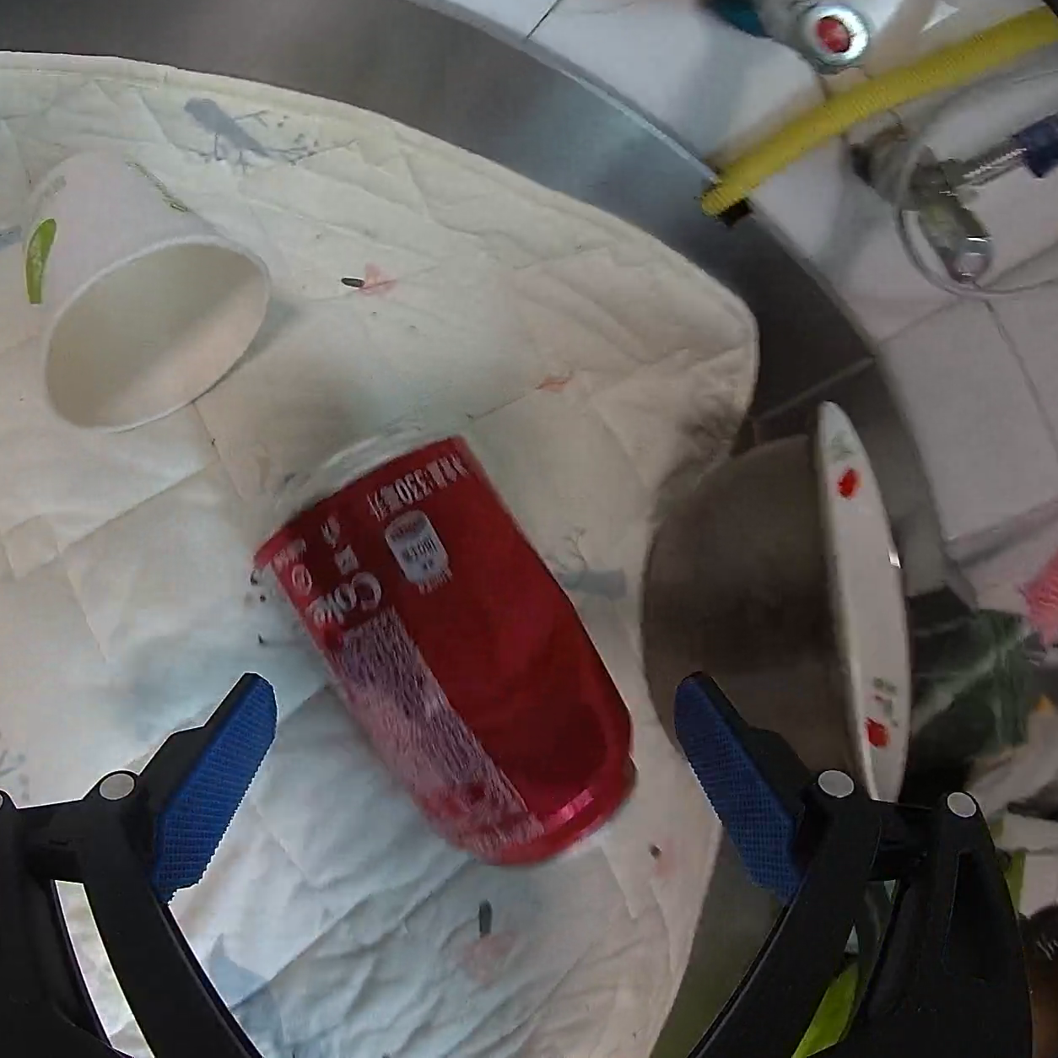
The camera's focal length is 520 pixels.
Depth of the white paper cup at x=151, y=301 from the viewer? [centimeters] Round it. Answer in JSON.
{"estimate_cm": 11}
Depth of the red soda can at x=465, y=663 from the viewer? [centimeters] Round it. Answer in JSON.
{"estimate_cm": 11}
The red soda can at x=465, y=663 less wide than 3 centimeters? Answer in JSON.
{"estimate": false}
